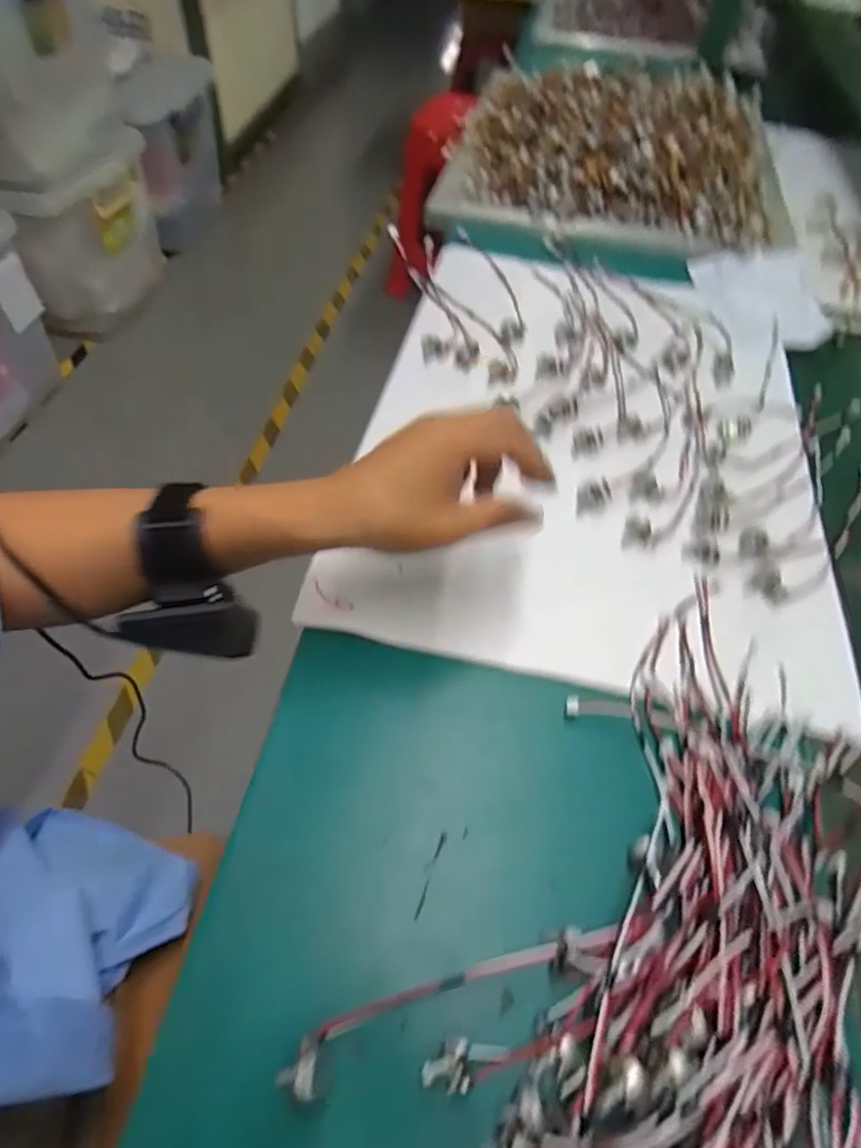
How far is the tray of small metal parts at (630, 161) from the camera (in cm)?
76.5
